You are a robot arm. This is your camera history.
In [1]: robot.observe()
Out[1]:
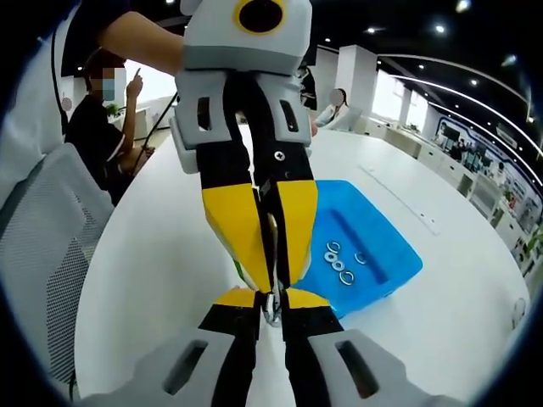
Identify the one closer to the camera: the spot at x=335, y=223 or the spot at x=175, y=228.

The spot at x=175, y=228, it seems.

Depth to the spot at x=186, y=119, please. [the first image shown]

It's about 0.072 meters away.

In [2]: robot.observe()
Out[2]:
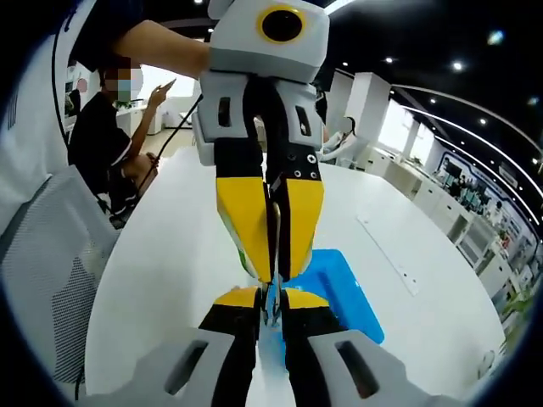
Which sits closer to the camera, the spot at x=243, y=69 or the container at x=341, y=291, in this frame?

The spot at x=243, y=69 is closer.

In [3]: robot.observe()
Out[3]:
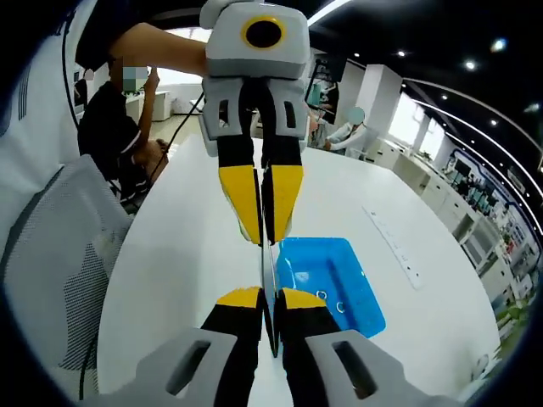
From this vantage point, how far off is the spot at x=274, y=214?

I'd say 0.105 meters.

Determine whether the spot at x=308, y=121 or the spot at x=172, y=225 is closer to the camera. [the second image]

Closer: the spot at x=308, y=121

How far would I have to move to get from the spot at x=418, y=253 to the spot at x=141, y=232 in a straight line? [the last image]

About 0.670 meters.

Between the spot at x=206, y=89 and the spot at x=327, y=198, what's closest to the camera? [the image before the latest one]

the spot at x=206, y=89

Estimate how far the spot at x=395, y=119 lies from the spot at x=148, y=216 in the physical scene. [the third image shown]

5.668 meters or so.

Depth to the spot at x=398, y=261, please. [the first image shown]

Somewhere near 0.159 meters.

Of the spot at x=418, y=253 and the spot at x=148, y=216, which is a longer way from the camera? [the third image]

The spot at x=418, y=253 is the more distant one.

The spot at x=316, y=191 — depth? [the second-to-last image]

0.087 meters or so.

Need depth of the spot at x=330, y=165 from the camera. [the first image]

That's 0.429 meters.

